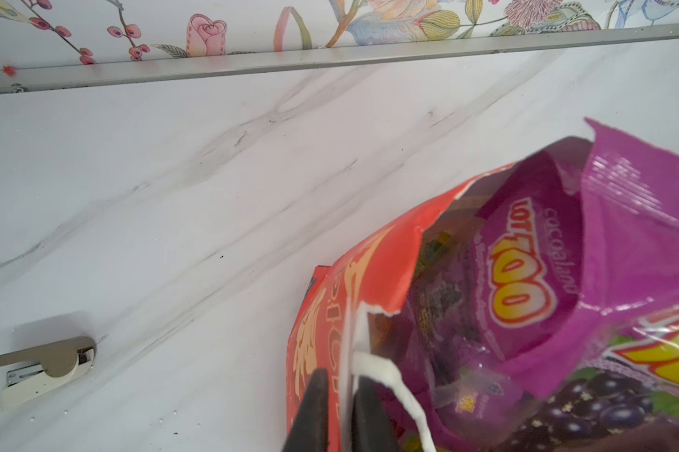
Euclidean distance to the small beige stapler from fingertips: 11.3 inches
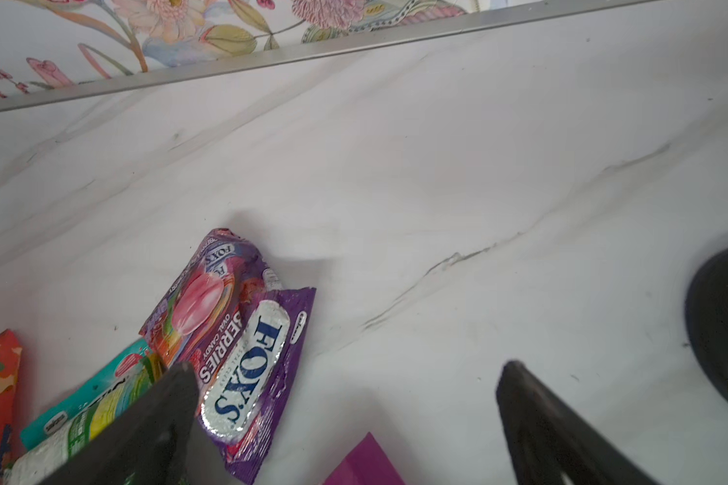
Euclidean distance to the purple packet located at (244, 399) from fingertips: 7.0 inches
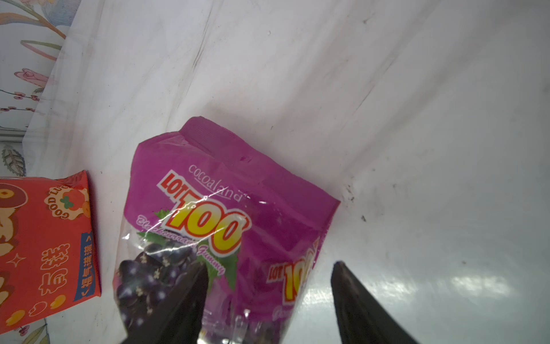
Euclidean distance to the orange snack packet from fingertips: 14.0 inches
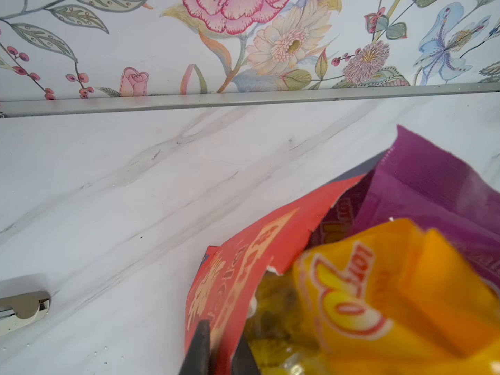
Euclidean distance to the small beige stapler from fingertips: 11.4 inches
